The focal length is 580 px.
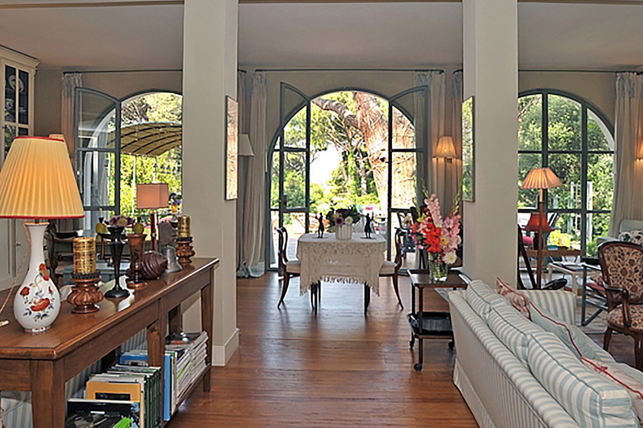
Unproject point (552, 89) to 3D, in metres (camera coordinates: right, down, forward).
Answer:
(3.49, -1.89, 8.64)

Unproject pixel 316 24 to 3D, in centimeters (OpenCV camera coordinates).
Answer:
(-6, -208, 632)

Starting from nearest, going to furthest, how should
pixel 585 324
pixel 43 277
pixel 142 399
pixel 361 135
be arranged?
pixel 43 277 → pixel 142 399 → pixel 585 324 → pixel 361 135

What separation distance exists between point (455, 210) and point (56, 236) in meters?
4.85

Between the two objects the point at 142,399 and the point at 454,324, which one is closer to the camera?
the point at 142,399

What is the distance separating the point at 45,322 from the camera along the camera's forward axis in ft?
7.09

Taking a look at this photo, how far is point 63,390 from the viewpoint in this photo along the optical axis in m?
2.07

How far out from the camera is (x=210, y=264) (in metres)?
3.96

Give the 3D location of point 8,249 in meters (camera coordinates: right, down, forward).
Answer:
(-4.07, 0.46, 7.66)

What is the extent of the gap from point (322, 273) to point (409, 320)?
1.66m

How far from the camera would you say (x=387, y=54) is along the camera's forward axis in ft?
25.4

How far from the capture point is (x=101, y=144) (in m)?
9.17

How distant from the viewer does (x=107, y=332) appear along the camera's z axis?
239 cm

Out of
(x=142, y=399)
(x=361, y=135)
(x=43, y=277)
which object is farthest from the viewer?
(x=361, y=135)

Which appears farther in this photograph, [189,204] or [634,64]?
[634,64]

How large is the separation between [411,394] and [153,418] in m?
1.78

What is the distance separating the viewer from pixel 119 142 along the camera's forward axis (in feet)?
30.0

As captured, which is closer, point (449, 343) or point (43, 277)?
point (43, 277)

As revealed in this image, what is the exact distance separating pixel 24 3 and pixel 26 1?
0.06 m

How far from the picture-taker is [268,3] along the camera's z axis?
537 centimetres

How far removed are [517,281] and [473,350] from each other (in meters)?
1.65

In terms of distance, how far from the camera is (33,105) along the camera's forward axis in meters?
8.26

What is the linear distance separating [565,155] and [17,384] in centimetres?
844
